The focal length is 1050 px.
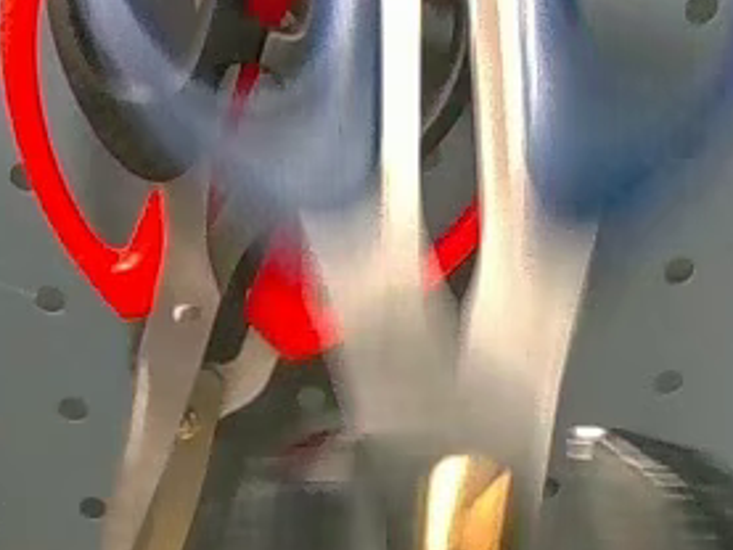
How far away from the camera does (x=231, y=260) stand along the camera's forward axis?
0.646ft

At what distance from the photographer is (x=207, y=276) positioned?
0.199 metres

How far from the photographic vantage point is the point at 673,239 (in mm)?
224

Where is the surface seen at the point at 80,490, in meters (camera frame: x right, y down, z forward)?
(-0.067, 0.051, 0.243)

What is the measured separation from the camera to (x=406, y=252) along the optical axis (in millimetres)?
106

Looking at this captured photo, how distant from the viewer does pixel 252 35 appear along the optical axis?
18.3 centimetres

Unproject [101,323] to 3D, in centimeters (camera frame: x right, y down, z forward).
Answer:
(-5.7, 1.1, 22.8)

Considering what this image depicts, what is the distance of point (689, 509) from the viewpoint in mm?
86

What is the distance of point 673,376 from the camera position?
0.769 feet

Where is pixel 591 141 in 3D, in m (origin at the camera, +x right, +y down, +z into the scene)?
(0.024, -0.014, 0.111)

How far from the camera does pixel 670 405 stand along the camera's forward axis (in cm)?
23.7

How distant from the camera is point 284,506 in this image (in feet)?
0.281

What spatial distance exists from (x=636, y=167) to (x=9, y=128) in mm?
146
